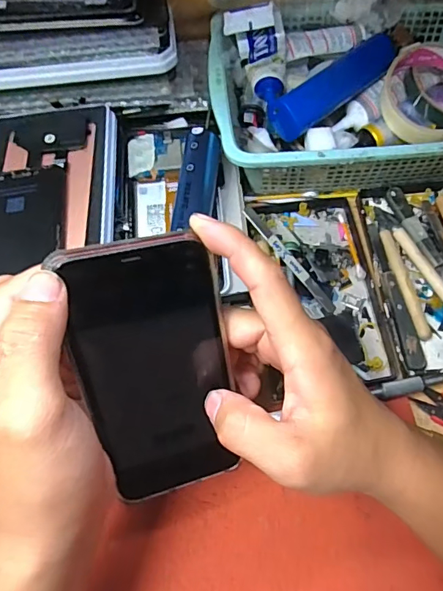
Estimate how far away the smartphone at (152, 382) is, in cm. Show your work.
Edges: (116, 241), (186, 485)
True size across the view ≈ 13.5 cm
Size in the image = √((186 − 116)² + (485 − 241)²) = 254 px
Focal length ≈ 450 px
Distance = focal length × true size / size in the image = 450 × 13.5 / 254 = 23.9 cm
